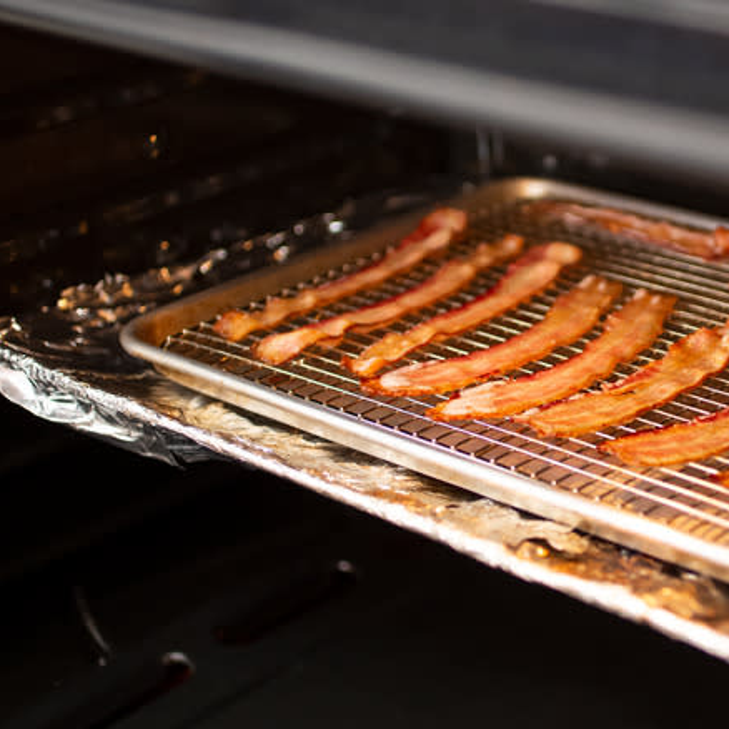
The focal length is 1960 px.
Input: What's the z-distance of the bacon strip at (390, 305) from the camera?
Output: About 43.5 inches from the camera.
